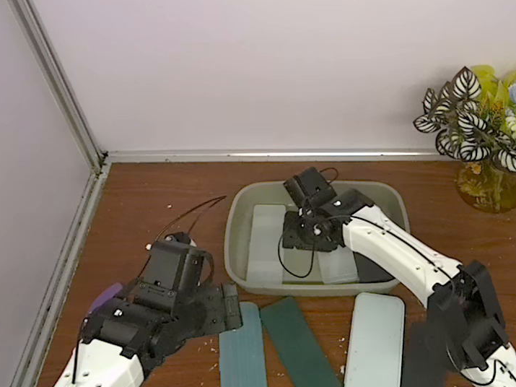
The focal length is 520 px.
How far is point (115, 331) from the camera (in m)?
0.540
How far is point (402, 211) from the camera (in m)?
1.050
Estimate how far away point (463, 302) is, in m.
0.723
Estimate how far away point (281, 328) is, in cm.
95.1
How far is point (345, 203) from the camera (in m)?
0.800
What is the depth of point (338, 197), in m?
0.812
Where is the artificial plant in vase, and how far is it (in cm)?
(498, 130), 93.1 cm
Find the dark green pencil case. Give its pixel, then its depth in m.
(311, 375), 0.899 m
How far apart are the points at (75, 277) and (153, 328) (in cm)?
58.8
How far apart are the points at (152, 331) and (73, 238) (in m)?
0.718
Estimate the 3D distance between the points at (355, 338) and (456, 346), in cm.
28.1
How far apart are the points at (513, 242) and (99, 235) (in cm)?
86.8
